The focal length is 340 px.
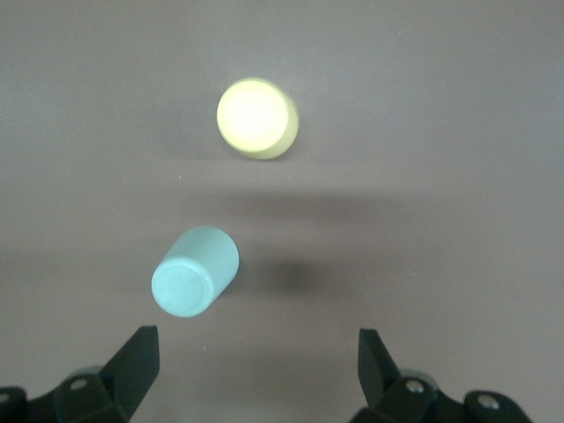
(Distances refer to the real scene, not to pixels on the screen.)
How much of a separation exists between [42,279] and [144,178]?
0.176 meters

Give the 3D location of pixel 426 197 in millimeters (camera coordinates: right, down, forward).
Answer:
(149, -16, 356)

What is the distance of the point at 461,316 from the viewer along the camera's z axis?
1.243ft

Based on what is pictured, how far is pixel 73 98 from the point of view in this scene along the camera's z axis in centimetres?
35.1

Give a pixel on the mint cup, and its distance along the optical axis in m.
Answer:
[196,269], 0.295 m

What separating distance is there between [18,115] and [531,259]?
567 millimetres

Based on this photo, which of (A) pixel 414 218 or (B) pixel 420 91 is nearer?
(B) pixel 420 91

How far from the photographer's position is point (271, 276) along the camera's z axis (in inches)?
14.98

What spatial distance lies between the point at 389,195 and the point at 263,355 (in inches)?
9.19

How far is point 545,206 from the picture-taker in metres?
0.352

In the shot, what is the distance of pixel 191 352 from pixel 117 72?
0.319 meters

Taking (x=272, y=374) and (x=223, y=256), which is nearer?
(x=223, y=256)

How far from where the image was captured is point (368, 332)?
0.140 m

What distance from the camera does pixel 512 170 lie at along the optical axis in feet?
1.139

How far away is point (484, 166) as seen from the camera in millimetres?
348

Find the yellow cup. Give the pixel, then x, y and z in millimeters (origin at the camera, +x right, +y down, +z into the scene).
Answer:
(256, 119), at (-22, -74, 269)

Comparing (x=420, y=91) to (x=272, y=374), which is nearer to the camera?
(x=420, y=91)

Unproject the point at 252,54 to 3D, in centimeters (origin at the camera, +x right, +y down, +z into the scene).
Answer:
(-3.1, -15.7, 33.6)

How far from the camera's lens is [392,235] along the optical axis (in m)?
0.366
